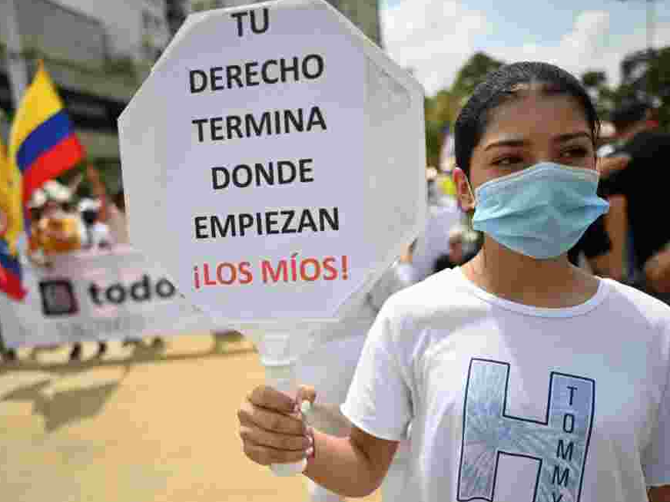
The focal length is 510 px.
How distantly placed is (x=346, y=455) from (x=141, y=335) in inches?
198

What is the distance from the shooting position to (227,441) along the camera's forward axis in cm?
345

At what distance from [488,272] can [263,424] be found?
20.3 inches

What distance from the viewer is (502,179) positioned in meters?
0.94

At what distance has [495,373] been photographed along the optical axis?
92 cm

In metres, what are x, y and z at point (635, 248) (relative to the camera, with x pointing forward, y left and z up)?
(2.85, -1.69, 0.02)

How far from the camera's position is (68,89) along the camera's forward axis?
35.2 meters

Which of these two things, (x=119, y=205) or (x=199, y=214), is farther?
(x=119, y=205)

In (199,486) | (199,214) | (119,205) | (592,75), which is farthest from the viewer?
(592,75)

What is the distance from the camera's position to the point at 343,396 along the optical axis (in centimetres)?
178

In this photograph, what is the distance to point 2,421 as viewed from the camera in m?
4.22

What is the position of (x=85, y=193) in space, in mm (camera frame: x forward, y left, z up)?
(24591, 11940, 2781)

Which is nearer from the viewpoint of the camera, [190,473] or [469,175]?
[469,175]

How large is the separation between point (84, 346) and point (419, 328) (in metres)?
6.44

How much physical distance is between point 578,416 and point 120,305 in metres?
5.44

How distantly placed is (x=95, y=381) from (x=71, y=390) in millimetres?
231

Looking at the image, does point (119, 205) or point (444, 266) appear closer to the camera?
point (444, 266)

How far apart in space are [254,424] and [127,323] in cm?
521

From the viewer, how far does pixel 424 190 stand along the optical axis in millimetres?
793

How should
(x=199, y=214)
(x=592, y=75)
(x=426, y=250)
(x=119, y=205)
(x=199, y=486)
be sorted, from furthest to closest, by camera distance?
1. (x=592, y=75)
2. (x=119, y=205)
3. (x=426, y=250)
4. (x=199, y=486)
5. (x=199, y=214)

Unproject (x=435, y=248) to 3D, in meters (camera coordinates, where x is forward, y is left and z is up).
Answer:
(4.26, -0.84, 0.02)

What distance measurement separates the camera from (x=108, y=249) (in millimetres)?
5637

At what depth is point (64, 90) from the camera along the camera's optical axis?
114 ft
